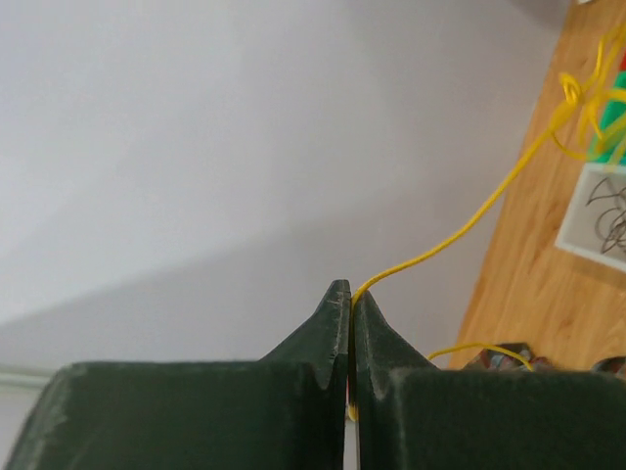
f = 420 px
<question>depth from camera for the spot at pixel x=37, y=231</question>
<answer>66.8 cm.</answer>
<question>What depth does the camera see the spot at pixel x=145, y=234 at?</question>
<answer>69.4 cm.</answer>
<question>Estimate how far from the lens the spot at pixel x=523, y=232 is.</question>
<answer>72.1 cm.</answer>
